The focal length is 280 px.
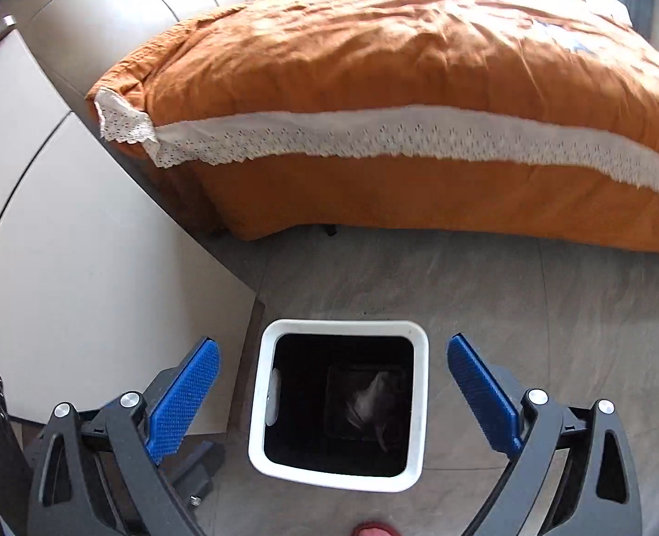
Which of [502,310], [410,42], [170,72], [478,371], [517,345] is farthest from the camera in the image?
[502,310]

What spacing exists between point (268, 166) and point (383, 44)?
26.4 cm

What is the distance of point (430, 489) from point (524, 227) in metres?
0.567

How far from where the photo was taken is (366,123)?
0.337 m

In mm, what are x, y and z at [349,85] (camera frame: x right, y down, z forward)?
(24, -224, 297)

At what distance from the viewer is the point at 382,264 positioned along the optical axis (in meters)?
0.683

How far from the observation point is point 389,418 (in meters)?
0.481

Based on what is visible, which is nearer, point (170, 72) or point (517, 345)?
point (170, 72)

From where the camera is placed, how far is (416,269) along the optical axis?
656mm

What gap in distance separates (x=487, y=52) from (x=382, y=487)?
519 mm

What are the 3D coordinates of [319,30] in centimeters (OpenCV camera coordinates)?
(-1.5, -33.7, 29.9)

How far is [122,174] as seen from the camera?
0.889ft

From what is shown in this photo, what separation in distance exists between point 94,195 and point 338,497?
2.228ft

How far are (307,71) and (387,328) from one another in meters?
0.334

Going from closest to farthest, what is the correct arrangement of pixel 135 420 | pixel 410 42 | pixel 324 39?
pixel 135 420 < pixel 410 42 < pixel 324 39

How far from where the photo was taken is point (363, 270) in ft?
2.255

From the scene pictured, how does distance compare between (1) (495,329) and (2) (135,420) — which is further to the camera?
(1) (495,329)

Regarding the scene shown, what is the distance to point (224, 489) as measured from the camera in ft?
1.654

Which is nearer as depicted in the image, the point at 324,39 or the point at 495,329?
the point at 324,39

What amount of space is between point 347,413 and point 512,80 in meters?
0.605

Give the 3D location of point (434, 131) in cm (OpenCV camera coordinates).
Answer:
(13.9, -18.1, 32.7)

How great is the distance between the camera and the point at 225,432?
1.888 ft

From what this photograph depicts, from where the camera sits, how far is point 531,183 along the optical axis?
35.4cm
